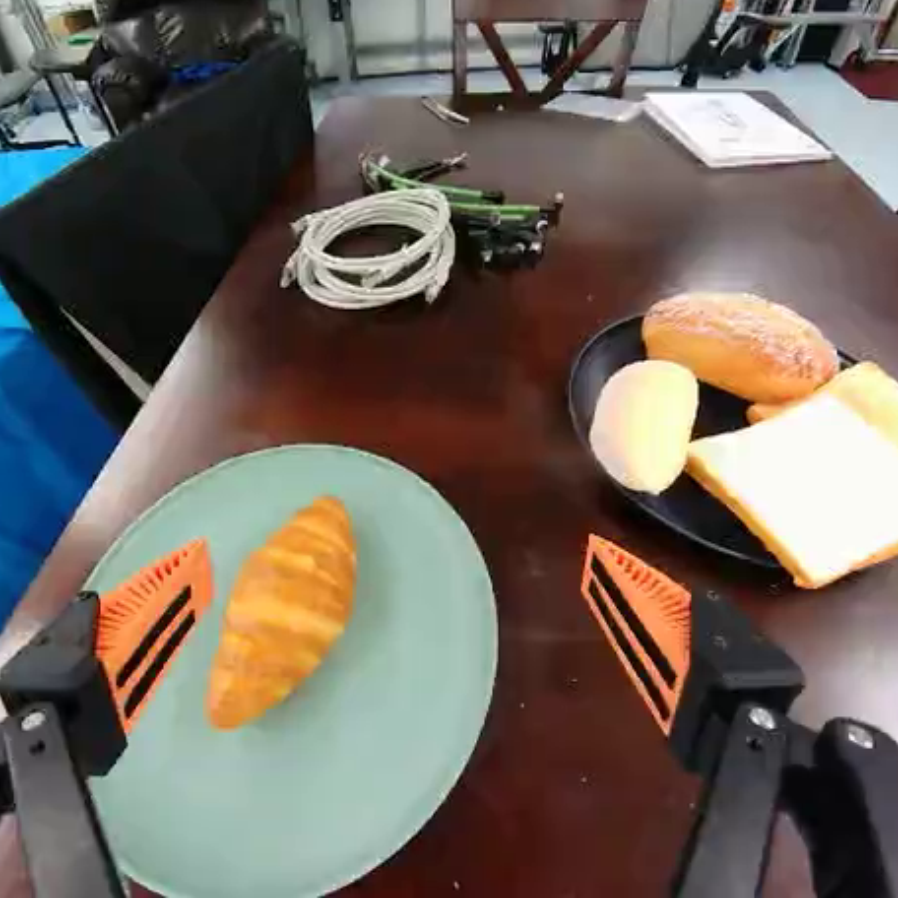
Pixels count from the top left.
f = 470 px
the browned oblong bun grip opening: 7.3 cm
the croissant width across: 6.7 cm
the croissant longest dimension: 13.1 cm
distant one of the flat white booklet, the pale green plate seen at x=426, y=743: the flat white booklet
the black plate seen at x=587, y=371 range from camera: 40.5 cm
